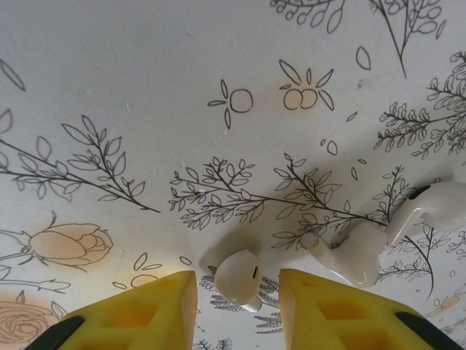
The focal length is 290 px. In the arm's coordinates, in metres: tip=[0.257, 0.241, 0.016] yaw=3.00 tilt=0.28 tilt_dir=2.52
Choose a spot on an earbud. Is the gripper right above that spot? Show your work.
Earbud: pixel (238, 275)
Going straight down, the gripper lands at: (238, 283)
Gap right in the image ≈ -0.001 m
Gap up in the image ≈ 0.008 m
Image right, in the arm's axes = (cos(yaw), sin(yaw)) = (cos(3.00), sin(3.00)) = (-0.990, 0.141)
Image up, in the arm's axes = (-sin(yaw), cos(yaw)) = (-0.141, -0.990)
Move = gap right × image right + gap up × image up = -0.001 × (-0.990, 0.141) + 0.008 × (-0.141, -0.990) = (0.000, -0.008) m
Target = tip + move = (0.257, 0.241) + (0.000, -0.008) = (0.257, 0.233) m
Length of the move = √(0.000² + (-0.008)²) = 0.008 m
Lined up (within 0.02 m)? 0.008 < 0.02, so yes
